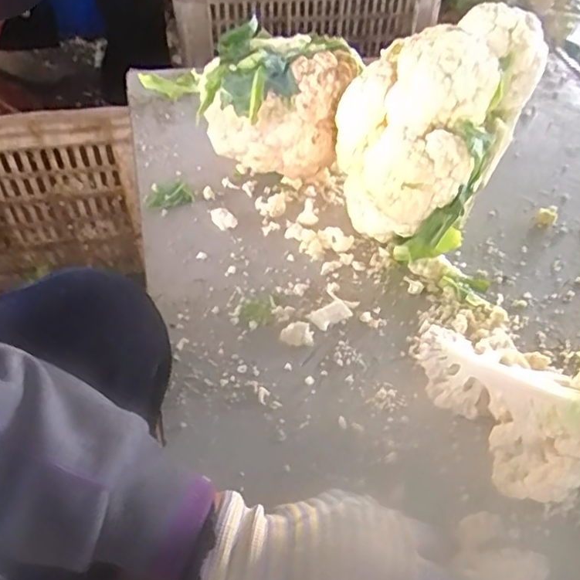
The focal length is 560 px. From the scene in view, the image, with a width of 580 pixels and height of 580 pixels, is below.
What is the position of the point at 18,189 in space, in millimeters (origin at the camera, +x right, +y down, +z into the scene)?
(-364, -129, 787)

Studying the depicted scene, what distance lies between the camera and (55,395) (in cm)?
28.3

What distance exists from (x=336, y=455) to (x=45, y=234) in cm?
63.6

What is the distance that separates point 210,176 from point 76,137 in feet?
0.864

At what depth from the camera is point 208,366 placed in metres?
0.420

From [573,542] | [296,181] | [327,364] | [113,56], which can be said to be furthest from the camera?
[113,56]

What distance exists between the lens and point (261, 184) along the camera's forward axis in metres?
0.583

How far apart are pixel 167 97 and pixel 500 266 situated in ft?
1.426

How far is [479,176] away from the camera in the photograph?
1.484 feet

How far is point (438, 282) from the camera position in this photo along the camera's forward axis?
484mm

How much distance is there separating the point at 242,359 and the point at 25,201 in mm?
523

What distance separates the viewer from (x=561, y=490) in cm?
31.0

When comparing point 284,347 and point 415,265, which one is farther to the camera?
point 415,265

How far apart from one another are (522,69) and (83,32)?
1332mm

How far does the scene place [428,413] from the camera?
39.4cm

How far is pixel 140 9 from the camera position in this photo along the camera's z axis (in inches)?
46.27

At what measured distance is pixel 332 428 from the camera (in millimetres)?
383

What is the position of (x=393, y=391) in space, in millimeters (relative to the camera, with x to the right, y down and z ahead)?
(78, 77, 406)

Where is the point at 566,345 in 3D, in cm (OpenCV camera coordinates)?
(22.3, 4.6, 43.9)

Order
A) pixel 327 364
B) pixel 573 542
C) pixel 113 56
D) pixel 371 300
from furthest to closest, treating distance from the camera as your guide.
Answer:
1. pixel 113 56
2. pixel 371 300
3. pixel 327 364
4. pixel 573 542

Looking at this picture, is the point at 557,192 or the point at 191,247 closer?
the point at 191,247

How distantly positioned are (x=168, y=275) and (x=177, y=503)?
0.256 metres
